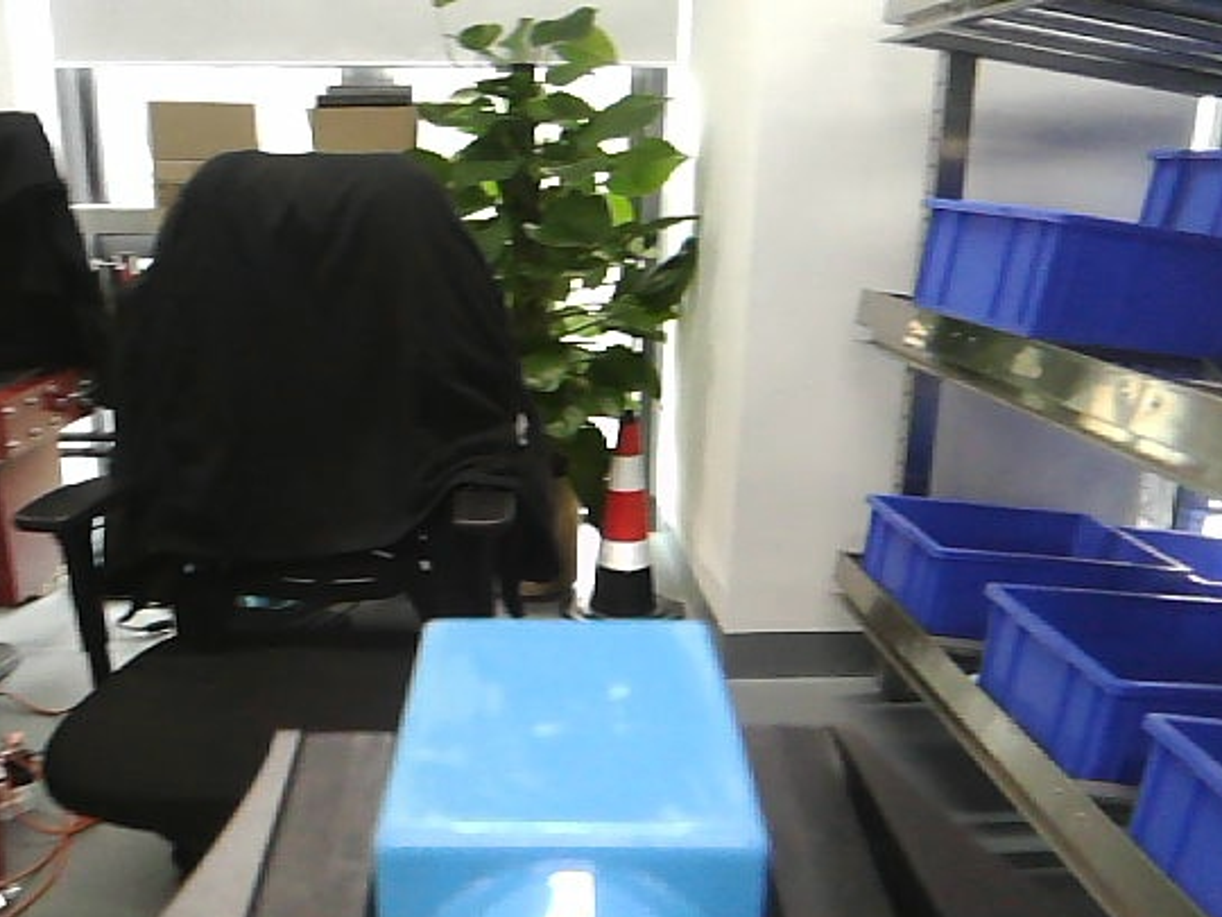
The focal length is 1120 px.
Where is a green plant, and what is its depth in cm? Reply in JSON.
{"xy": [560, 204], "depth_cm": 241.4}
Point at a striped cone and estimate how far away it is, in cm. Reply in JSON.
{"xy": [627, 510], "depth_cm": 268.4}
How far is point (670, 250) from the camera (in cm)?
282.2
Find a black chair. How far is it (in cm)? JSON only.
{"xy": [313, 386], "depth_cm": 163.3}
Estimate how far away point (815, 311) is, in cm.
223.2
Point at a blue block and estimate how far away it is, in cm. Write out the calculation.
Position in the image: (571, 841)
Opposite edges: (374, 853), (768, 853)
Span in pixels = 768 - 374 = 394 px
Real span: about 2.8 cm
Depth = focal length * real span / span in pixels = 1120 * 2.8 / 394 = 8.0 cm
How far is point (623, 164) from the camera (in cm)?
270.2
